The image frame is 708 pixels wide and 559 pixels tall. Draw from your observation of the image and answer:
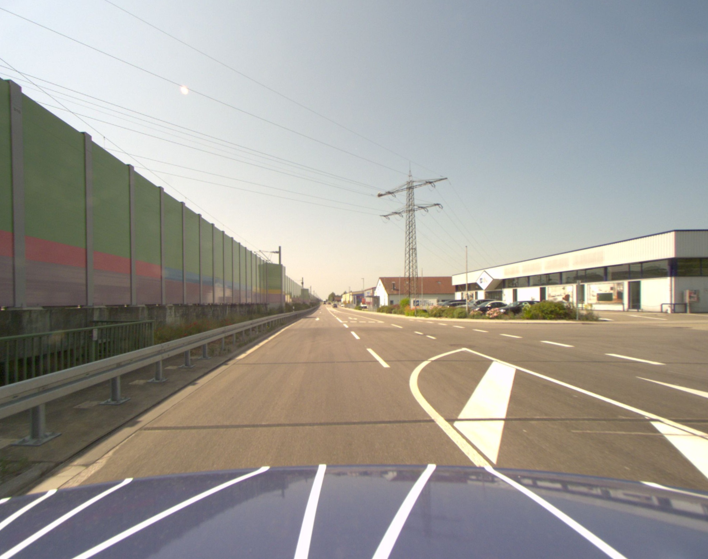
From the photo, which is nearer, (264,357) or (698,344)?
(264,357)

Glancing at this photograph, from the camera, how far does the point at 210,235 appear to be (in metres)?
17.4

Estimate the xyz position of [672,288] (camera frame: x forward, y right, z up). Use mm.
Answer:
(28646, 25143, -921)

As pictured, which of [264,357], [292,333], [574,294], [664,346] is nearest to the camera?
[264,357]

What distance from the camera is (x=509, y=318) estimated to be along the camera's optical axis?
26343 millimetres

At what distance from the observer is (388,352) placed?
974 centimetres

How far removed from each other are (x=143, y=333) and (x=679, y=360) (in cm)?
1408

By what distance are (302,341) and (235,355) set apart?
4044mm

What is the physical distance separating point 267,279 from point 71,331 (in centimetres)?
2918

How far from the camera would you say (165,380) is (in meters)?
6.37

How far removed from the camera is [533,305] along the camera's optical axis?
26451mm

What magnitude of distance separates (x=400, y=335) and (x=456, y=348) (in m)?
3.98

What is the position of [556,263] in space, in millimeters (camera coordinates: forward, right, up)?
(40954, 23343, 1672)

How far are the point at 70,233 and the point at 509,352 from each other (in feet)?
41.2

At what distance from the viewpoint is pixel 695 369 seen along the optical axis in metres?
8.40

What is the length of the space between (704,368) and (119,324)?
15236 mm

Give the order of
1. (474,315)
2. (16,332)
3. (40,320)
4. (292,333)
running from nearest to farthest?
(16,332)
(40,320)
(292,333)
(474,315)

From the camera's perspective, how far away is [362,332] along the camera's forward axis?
1550cm

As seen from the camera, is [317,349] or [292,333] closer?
[317,349]

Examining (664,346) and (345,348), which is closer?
(345,348)

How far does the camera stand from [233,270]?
21856 mm

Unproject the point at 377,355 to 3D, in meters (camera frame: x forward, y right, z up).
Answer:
(9.18, 0.59, -2.18)

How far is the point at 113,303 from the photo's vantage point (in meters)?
8.99
